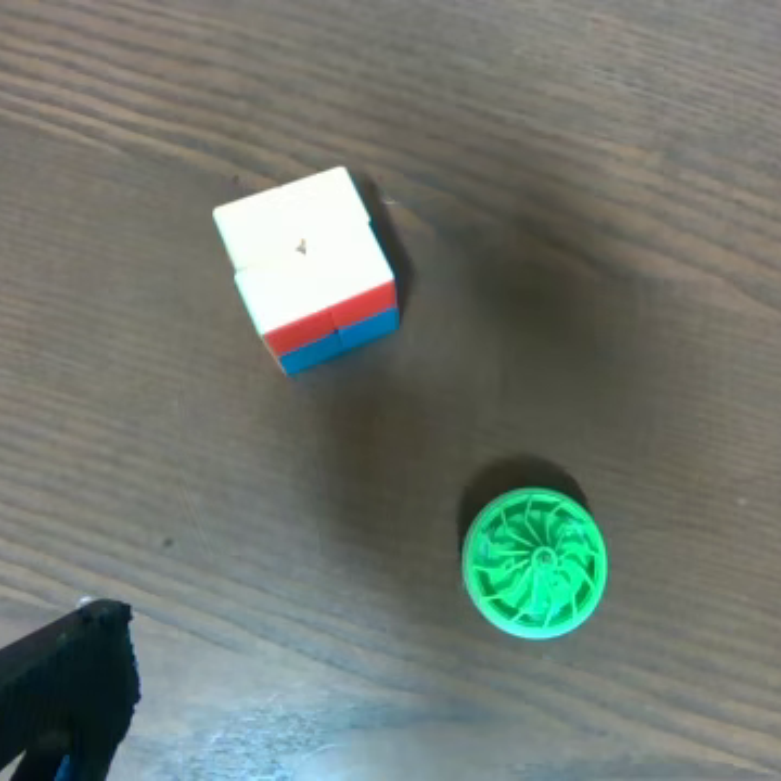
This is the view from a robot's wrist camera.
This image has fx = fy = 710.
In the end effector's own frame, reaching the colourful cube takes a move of 5 centimetres to the left, 0 centimetres up and 16 centimetres forward.
